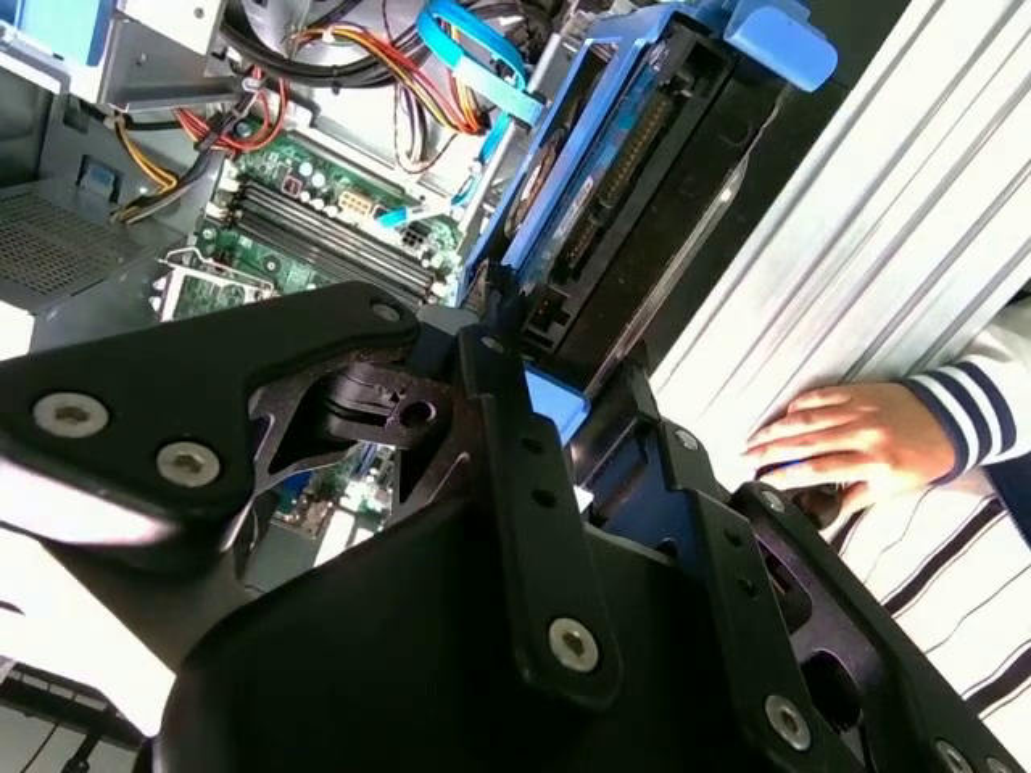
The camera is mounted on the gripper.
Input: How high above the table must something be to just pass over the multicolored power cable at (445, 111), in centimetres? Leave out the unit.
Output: 7.2
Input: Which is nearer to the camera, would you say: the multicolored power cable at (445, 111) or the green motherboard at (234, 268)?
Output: multicolored power cable
